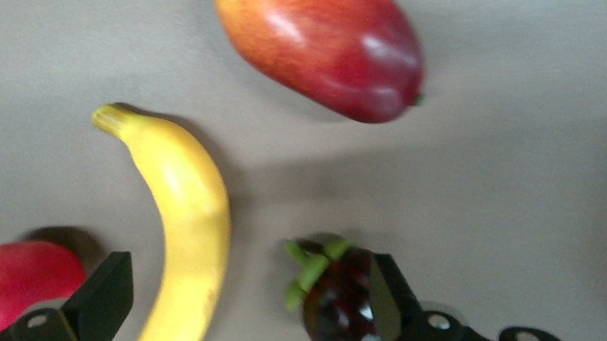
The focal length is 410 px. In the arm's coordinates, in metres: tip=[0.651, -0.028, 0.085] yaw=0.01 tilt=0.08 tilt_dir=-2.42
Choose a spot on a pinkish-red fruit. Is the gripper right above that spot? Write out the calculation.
Pinkish-red fruit: at (3, 285)
Going straight down, the gripper lands at: (268, 200)
Gap right in the image ≈ -0.137 m
Gap up in the image ≈ -0.029 m
Image right, in the arm's axes = (cos(yaw), sin(yaw)) = (cos(0.01), sin(0.01)) = (1.000, 0.010)
Image up, in the arm's axes = (-sin(yaw), cos(yaw)) = (-0.010, 1.000)
Move = gap right * image right + gap up * image up = -0.137 * (1.000, 0.010) + (-0.029) * (-0.010, 1.000) = (-0.137, -0.030) m
New position = tip + move = (0.651, -0.028) + (-0.137, -0.030) = (0.514, -0.058) m
Length of the move = sqrt((-0.137)^2 + (-0.030)^2) = 0.140 m
Lined up (within 0.02 m)? 0.140 >= 0.02, so no
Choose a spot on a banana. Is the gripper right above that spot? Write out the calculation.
Banana: at (185, 221)
Going straight down, the gripper lands at: (268, 200)
Gap right in the image ≈ -0.044 m
Gap up in the image ≈ -0.001 m
Image right, in the arm's axes = (cos(yaw), sin(yaw)) = (cos(0.01), sin(0.01)) = (1.000, 0.010)
Image up, in the arm's axes = (-sin(yaw), cos(yaw)) = (-0.010, 1.000)
Move = gap right * image right + gap up * image up = -0.044 * (1.000, 0.010) + (-0.001) * (-0.010, 1.000) = (-0.044, -0.001) m
New position = tip + move = (0.651, -0.028) + (-0.044, -0.001) = (0.607, -0.029) m
Length of the move = sqrt((-0.044)^2 + (-0.001)^2) = 0.044 m
Lined up (within 0.02 m)? 0.044 >= 0.02, so no
